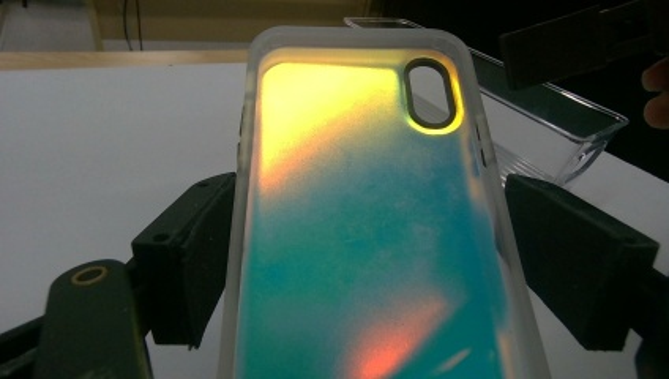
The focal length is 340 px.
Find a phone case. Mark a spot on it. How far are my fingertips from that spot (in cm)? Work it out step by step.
Where the fingertips would meet: pixel (365, 195), depth ≈ 11.2 cm
Phone case: pixel (377, 289), depth ≈ 7.8 cm
Ahead = object depth − fingertip depth = 7.8 − 11.2 = -3.4 cm
Right of the fingertips ≈ 0.0 cm
Down from the fingertips ≈ 2.1 cm
Straight-line distance = √(ahead² + right² + down²) = √((-3.4)² + 0.0² + 2.1²) = 4.0 cm
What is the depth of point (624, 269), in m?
0.06
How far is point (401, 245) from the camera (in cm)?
8.1
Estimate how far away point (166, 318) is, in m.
0.07
